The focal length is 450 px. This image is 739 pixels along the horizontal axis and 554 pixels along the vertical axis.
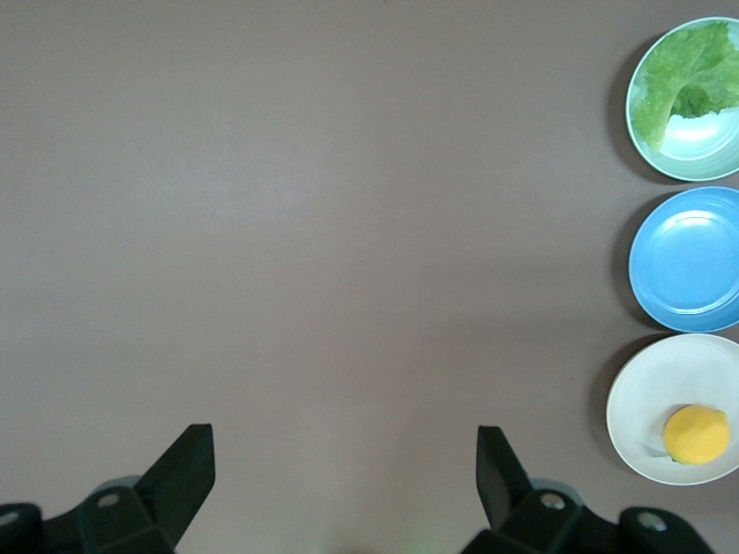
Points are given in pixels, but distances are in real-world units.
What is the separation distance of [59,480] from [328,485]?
1.409ft

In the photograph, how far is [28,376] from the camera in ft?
2.232

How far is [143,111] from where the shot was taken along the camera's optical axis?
2.019 feet

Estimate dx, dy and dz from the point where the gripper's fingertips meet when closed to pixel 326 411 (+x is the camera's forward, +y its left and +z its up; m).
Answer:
(0.509, 0.060, -0.133)

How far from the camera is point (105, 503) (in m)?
0.105

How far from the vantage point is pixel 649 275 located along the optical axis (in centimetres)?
61.4

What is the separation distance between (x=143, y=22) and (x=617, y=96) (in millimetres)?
643

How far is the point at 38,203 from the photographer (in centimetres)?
64.0

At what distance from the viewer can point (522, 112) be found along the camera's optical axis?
599mm

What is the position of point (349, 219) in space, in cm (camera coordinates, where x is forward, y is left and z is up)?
(62.7, 3.3, 8.7)

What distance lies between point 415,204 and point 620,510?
56.4cm

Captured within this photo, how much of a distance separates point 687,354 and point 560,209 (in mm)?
279

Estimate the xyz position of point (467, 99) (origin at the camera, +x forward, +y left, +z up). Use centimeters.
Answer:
(59.8, -12.6, 24.5)

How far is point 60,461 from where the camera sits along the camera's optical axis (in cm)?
70.0

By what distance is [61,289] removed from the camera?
2.159 ft

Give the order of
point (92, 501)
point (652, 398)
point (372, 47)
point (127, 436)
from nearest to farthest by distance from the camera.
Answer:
point (92, 501) < point (372, 47) < point (652, 398) < point (127, 436)

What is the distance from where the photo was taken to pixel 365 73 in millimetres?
597

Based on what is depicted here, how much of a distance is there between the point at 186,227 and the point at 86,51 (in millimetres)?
271

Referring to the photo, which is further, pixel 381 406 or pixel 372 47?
pixel 381 406

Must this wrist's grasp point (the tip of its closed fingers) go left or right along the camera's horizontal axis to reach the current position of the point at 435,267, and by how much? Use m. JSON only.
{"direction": "right", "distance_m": 0.099}

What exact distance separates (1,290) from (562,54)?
0.867 meters

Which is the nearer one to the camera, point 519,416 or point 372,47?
point 372,47

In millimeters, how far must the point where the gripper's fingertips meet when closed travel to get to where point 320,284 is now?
487

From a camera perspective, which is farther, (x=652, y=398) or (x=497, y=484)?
(x=652, y=398)

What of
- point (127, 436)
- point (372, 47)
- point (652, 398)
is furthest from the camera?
point (127, 436)

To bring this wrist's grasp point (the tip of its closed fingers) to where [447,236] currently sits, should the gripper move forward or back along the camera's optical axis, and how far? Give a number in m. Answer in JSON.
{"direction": "forward", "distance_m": 0.462}

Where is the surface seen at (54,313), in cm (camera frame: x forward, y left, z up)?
(66.4, 47.7, -4.7)
